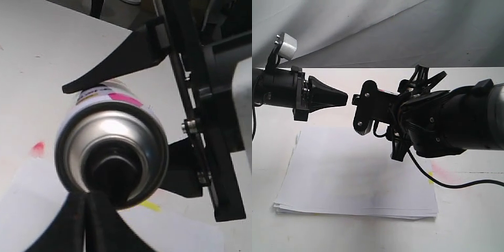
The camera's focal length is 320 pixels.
<question>How far from the tips of my gripper is the spray can @ [149, 139]?</question>
<answer>Measured at the fingertips, my distance to the spray can @ [149, 139] is 5.8 cm.</answer>
<question>which way to nudge the arm for the paper @ [26, 215], left or right</question>
<answer>To reach the paper @ [26, 215], the hand has to go left.</answer>
<question>How far is the paper @ [26, 215] in front of your fingers, counting only the direction they point?</question>
<answer>To be level with the paper @ [26, 215], the gripper must still advance 16.9 cm.</answer>
